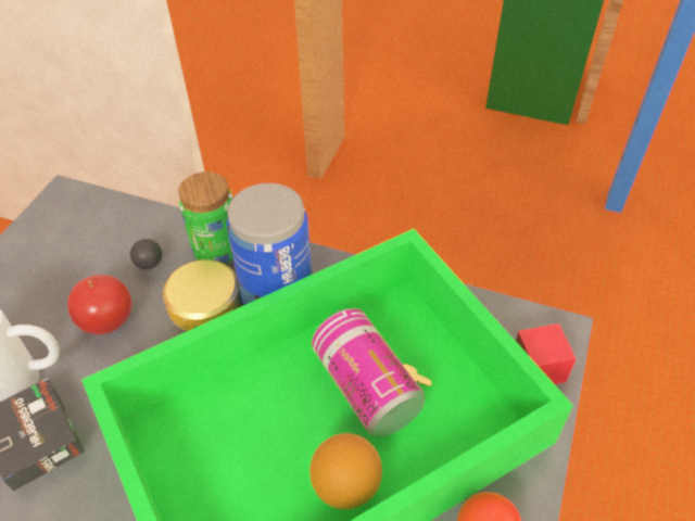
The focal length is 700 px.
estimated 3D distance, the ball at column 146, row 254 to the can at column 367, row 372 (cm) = 31.9
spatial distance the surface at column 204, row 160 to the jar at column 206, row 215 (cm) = 166.0
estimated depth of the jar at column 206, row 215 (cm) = 78.2
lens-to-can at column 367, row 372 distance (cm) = 67.3
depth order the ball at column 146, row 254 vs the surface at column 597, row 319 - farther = surface at column 597, row 319
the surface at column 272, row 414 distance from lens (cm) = 71.7
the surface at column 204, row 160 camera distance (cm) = 238.3
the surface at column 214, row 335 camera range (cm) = 70.3
